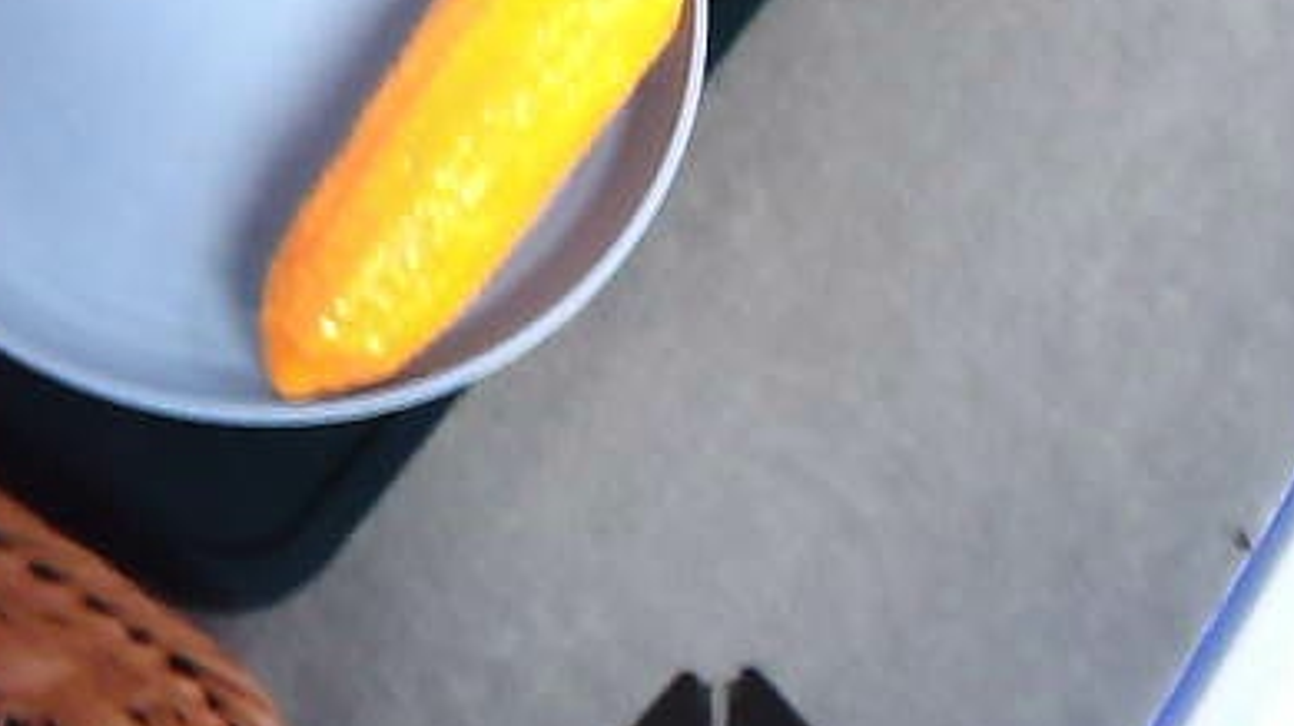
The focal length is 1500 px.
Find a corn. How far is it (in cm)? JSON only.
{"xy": [539, 34], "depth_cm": 33.1}
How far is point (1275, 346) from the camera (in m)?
0.432
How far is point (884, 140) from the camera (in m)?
0.405
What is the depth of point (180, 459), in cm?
34.1
